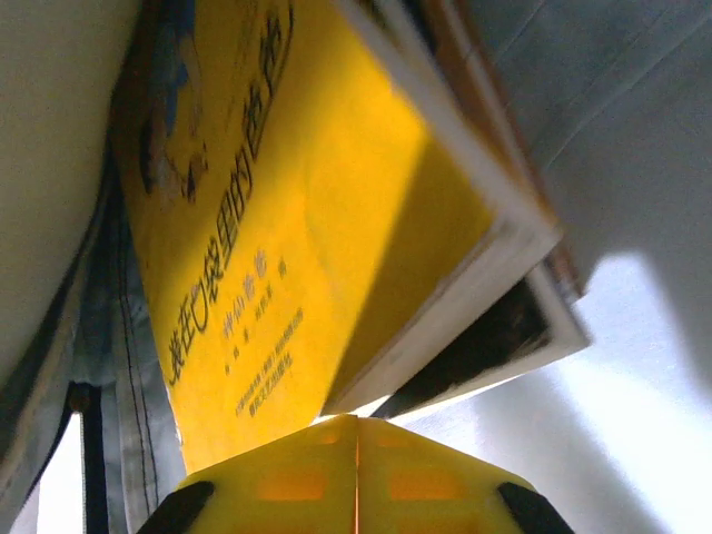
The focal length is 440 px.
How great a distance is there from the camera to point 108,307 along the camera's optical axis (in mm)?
254

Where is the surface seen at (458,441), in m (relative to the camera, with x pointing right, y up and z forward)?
(0.031, -0.051, 0.130)

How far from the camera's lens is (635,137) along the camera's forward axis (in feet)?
0.31

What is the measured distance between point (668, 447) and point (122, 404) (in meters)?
0.24

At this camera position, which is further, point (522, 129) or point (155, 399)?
point (155, 399)

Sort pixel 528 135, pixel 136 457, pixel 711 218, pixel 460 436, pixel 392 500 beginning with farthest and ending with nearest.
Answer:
pixel 136 457 > pixel 460 436 > pixel 528 135 > pixel 711 218 > pixel 392 500

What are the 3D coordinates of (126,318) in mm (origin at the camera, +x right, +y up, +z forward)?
(-130, -27, 246)

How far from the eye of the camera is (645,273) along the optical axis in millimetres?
95

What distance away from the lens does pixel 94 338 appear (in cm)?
24.7

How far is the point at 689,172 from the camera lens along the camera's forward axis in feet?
0.29

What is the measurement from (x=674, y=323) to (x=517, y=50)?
2.87 inches

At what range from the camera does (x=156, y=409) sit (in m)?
0.22

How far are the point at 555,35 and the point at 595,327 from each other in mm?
69

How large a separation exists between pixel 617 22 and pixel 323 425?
0.10 metres

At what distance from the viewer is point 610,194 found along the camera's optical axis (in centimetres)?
9.8

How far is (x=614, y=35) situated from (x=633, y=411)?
0.08m

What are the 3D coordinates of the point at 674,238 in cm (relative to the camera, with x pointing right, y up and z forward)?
(6.7, 0.7, 9.1)

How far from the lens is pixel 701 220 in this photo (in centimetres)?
8.8

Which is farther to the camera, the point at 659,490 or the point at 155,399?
the point at 155,399

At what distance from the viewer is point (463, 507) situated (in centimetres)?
5.8

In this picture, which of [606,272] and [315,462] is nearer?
[315,462]

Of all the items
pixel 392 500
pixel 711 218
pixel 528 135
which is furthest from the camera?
pixel 528 135
